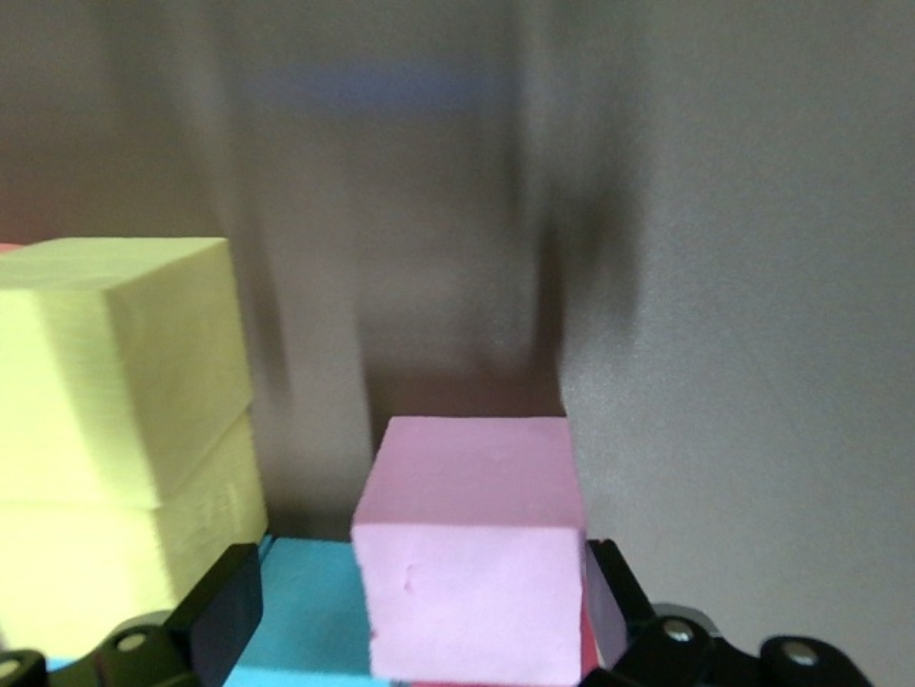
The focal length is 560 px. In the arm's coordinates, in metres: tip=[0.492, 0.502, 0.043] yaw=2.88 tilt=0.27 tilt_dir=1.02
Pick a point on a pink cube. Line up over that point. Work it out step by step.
Pink cube: at (468, 525)
Spot straight below the gripper: (424, 547)
Gap right in the picture ~ 0.014 m
Gap up in the picture ~ 0.019 m
Picture right, in the arm's axes = (cos(yaw), sin(yaw)) = (cos(2.88), sin(2.88)) = (-0.966, 0.259)
Picture up, in the arm's axes = (-sin(yaw), cos(yaw)) = (-0.259, -0.966)
Move = gap right * picture right + gap up * picture up = 0.014 * (-0.966, 0.259) + 0.019 * (-0.259, -0.966) = (-0.018, -0.015) m
New position = tip + move = (0.492, 0.502) + (-0.018, -0.015) = (0.474, 0.487) m
Length of the move = sqrt((-0.018)**2 + (-0.015)**2) = 0.023 m
Lined up before moving (within 0.02 m)? 0.023 >= 0.02, so no
